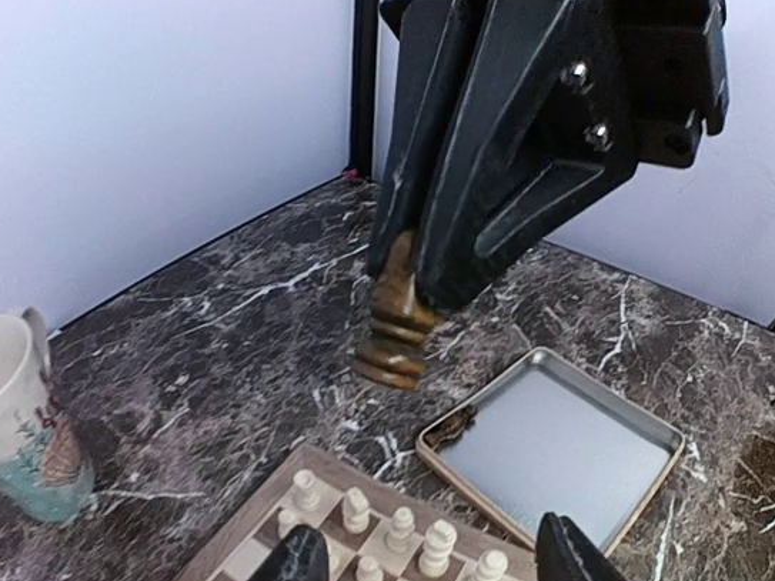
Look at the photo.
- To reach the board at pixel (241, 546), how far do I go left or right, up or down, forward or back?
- In the end effector's own frame, reaching the board at pixel (241, 546) takes a move of 116mm left, 170mm down and 112mm forward.
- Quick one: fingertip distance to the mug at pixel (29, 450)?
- The separation between the fingertips and the mug at pixel (29, 450) measures 289mm.
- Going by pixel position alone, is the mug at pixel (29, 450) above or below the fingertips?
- In the frame, the mug at pixel (29, 450) is above the fingertips.
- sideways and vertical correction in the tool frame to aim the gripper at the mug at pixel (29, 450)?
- Aligning the claw with the mug at pixel (29, 450) in the tool frame takes 251mm left and 101mm down.
